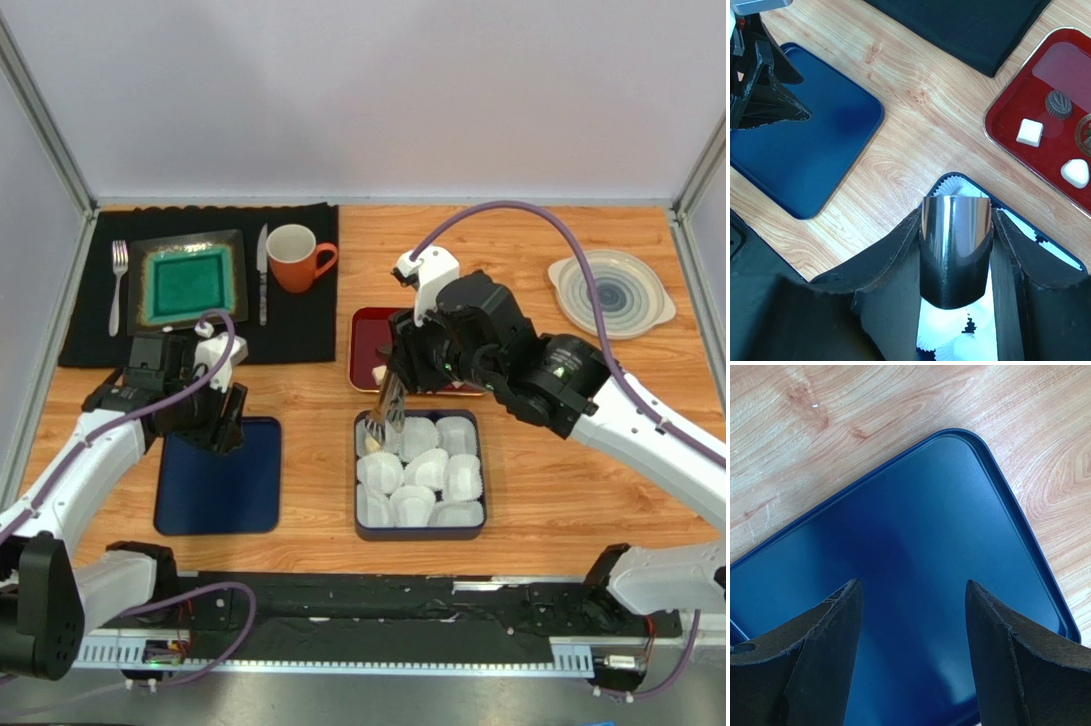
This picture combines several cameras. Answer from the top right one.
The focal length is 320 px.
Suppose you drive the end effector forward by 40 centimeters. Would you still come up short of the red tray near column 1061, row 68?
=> no
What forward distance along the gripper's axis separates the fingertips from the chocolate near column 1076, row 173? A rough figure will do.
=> approx. 15 centimeters
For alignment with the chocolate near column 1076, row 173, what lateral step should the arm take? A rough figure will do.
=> 13 centimeters right
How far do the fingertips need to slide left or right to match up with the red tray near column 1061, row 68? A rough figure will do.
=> 13 centimeters right
